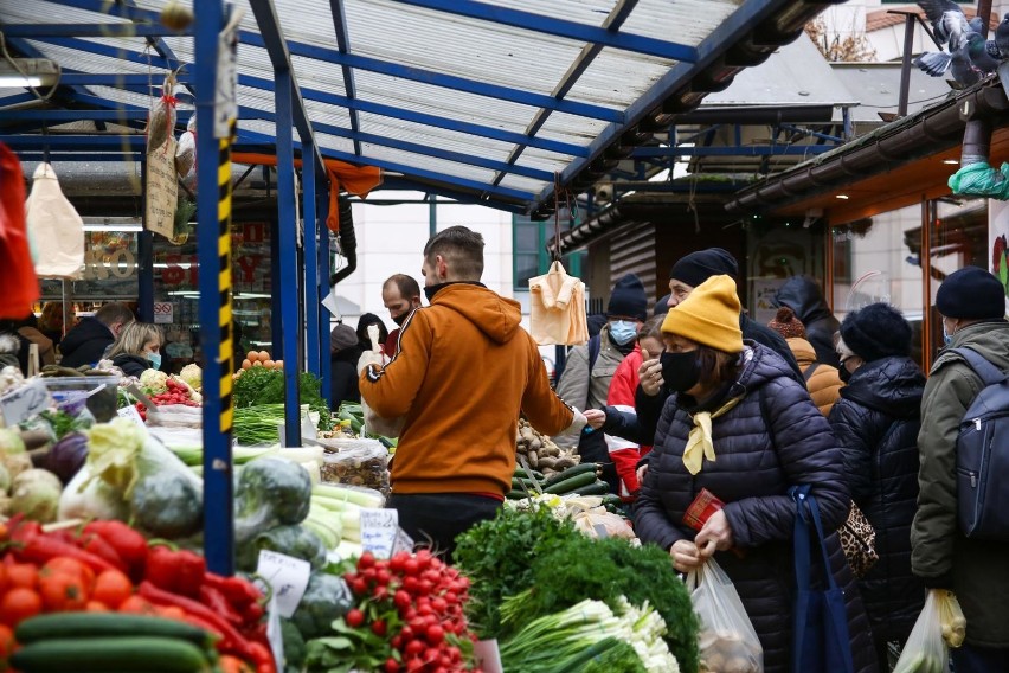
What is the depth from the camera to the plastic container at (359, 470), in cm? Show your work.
Edges: (320, 467), (387, 467)
Actual size across the view ~ 31.2 cm
Size in the image = 387 - 320 = 67 px
Focal length ~ 1110 px
Depth = focal length * actual size / size in the image = 1110 * 31.2 / 67 = 516.9 cm
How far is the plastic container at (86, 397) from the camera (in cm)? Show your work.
Edges: (46, 386), (119, 383)
Actual size across the view ~ 22.1 cm
Size in the image = sqrt((119 - 46)**2 + (386 - 383)**2) = 73 px
Depth = focal length * actual size / size in the image = 1110 * 22.1 / 73 = 336.0 cm
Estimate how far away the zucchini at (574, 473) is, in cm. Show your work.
Edges: (542, 484), (600, 465)
Actual size across the view ~ 39.5 cm
Size in the image = sqrt((600 - 542)**2 + (484 - 465)**2) = 61 px
Depth = focal length * actual size / size in the image = 1110 * 39.5 / 61 = 718.8 cm
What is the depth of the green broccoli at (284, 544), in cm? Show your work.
Edges: (236, 552), (327, 550)
Actual size across the view ~ 20.9 cm
Size in the image = sqrt((327 - 236)**2 + (552 - 550)**2) = 91 px
Depth = focal length * actual size / size in the image = 1110 * 20.9 / 91 = 254.9 cm
